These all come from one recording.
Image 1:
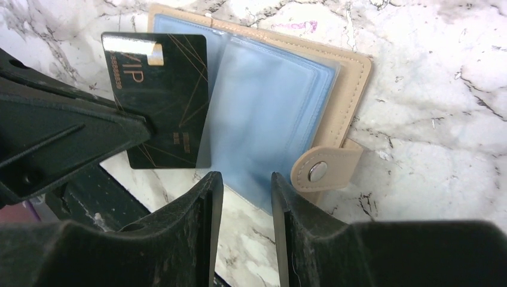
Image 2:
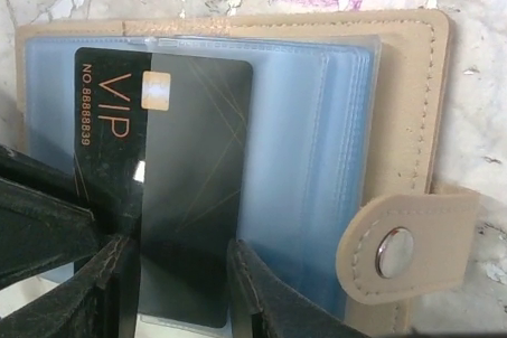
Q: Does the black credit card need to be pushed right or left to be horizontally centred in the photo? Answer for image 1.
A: right
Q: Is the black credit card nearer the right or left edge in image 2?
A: left
